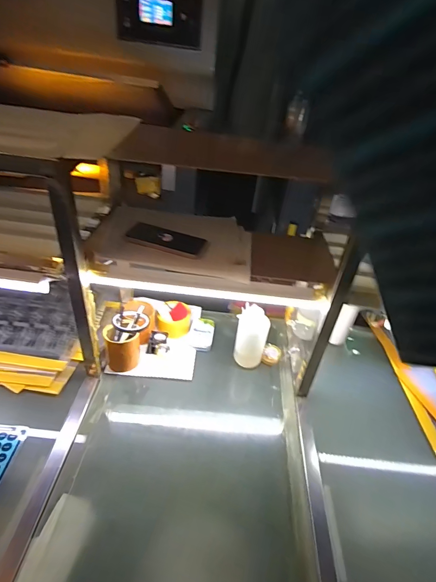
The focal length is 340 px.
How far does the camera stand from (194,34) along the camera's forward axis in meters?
2.113

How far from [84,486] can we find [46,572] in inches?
5.22

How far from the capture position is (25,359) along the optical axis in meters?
0.855

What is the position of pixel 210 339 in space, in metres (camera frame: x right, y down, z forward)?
(-0.022, 0.138, 0.956)

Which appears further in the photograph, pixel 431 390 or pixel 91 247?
pixel 431 390

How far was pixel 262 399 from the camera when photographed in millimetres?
843

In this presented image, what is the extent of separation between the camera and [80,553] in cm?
56.4

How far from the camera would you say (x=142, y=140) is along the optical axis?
2.287 metres

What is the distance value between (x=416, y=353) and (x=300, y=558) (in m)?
0.413

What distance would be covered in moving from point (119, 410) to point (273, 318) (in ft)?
1.855

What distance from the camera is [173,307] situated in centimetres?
100.7

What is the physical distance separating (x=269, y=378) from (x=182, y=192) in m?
1.239

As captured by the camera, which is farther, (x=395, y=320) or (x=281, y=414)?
(x=281, y=414)

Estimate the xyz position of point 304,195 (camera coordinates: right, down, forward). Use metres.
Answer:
(0.452, -0.498, 1.790)

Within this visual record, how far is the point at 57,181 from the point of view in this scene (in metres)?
0.558

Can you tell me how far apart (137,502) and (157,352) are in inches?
14.61

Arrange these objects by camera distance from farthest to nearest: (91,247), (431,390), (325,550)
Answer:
(431,390) → (91,247) → (325,550)

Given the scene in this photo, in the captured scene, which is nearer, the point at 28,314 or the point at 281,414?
the point at 281,414

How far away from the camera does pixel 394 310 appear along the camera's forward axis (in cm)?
45.2

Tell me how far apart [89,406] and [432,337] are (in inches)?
27.33

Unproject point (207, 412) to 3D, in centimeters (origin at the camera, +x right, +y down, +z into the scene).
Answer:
(-2.5, 28.8, 79.8)

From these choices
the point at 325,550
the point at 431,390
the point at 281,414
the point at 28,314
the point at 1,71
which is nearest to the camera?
the point at 325,550

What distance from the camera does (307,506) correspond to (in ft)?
2.066
